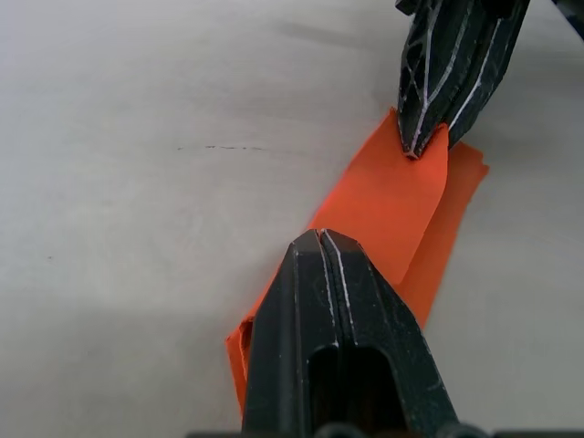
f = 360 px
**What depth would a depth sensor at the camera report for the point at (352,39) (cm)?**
17 cm

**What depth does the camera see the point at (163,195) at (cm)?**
11 cm

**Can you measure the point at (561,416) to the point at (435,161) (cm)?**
8 cm

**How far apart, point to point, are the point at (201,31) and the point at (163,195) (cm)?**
9 cm

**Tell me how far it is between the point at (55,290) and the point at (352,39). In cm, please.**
16 cm

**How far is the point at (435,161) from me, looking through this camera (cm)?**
12 cm

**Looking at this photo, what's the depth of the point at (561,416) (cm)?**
8 cm

